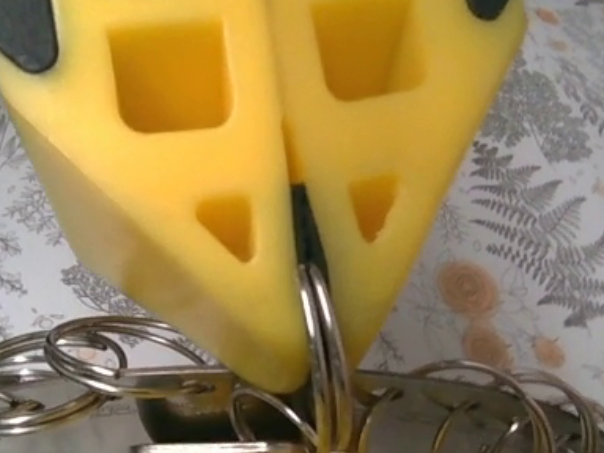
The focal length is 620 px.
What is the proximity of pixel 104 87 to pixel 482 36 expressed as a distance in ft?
0.119

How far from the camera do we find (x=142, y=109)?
6.3cm

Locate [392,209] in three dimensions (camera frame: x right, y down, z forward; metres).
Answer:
(0.008, -0.001, 0.059)

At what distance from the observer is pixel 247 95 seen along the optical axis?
5.7cm

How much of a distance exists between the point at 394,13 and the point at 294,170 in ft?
0.063

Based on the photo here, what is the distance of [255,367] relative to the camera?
62 mm

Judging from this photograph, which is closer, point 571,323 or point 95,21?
point 95,21

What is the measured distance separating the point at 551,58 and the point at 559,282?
0.251 m

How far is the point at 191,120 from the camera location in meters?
0.066

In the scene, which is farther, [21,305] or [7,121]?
[7,121]

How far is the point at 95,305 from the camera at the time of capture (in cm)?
30.7

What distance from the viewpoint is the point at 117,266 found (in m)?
0.065

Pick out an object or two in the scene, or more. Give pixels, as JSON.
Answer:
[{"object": "keyring", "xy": [486, 447]}]

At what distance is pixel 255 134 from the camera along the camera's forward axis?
5.6 cm

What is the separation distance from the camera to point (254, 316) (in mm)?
55

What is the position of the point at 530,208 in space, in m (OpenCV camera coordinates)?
(0.155, -0.012, 0.438)

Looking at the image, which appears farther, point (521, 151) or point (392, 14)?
point (521, 151)
